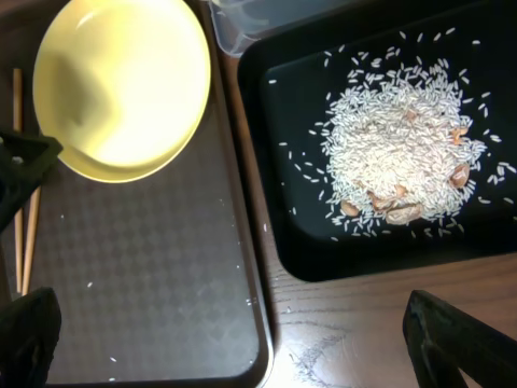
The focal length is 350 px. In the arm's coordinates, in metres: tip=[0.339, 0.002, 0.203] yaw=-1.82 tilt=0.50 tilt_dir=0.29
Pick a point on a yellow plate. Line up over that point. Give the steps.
Yellow plate: pixel (124, 68)
Going straight down, the gripper lands at: (295, 232)
Gap right in the image ≈ -0.162 m
Gap up in the image ≈ 0.154 m
Image right, in the arm's axes = (cos(yaw), sin(yaw)) = (cos(-1.82), sin(-1.82)) = (-0.247, -0.969)
Image up, in the arm's axes = (-sin(yaw), cos(yaw)) = (0.969, -0.247)
Move = gap right × image right + gap up × image up = -0.162 × (-0.247, -0.969) + 0.154 × (0.969, -0.247) = (0.189, 0.119) m
New position = tip + move = (0.339, 0.002) + (0.189, 0.119) = (0.528, 0.121) m
Distance to move = √(0.189² + 0.119²) = 0.223 m
Already lined up (within 0.02 m)? 0.223 ≥ 0.02, so no
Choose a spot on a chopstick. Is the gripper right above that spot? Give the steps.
Chopstick: pixel (16, 70)
Going straight down, the gripper lands at: (295, 232)
Gap right in the image ≈ -0.291 m
Gap up in the image ≈ 0.163 m
Image right, in the arm's axes = (cos(yaw), sin(yaw)) = (cos(-1.82), sin(-1.82)) = (-0.247, -0.969)
Image up, in the arm's axes = (-sin(yaw), cos(yaw)) = (0.969, -0.247)
Move = gap right × image right + gap up × image up = -0.291 × (-0.247, -0.969) + 0.163 × (0.969, -0.247) = (0.230, 0.242) m
New position = tip + move = (0.339, 0.002) + (0.230, 0.242) = (0.569, 0.244) m
Distance to move = √(0.230² + 0.242²) = 0.334 m
Lined up (within 0.02 m)? 0.334 ≥ 0.02, so no
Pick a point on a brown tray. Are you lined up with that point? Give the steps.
Brown tray: pixel (145, 263)
Going straight down, the gripper lands at: (295, 232)
Gap right in the image ≈ -0.143 m
Gap up in the image ≈ -0.034 m
Image right, in the arm's axes = (cos(yaw), sin(yaw)) = (cos(-1.82), sin(-1.82)) = (-0.247, -0.969)
Image up, in the arm's axes = (-sin(yaw), cos(yaw)) = (0.969, -0.247)
Move = gap right × image right + gap up × image up = -0.143 × (-0.247, -0.969) + (-0.034) × (0.969, -0.247) = (0.002, 0.147) m
New position = tip + move = (0.339, 0.002) + (0.002, 0.147) = (0.341, 0.149) m
Distance to move = √(0.002² + 0.147²) = 0.147 m
Lined up (within 0.02 m)? 0.147 ≥ 0.02, so no
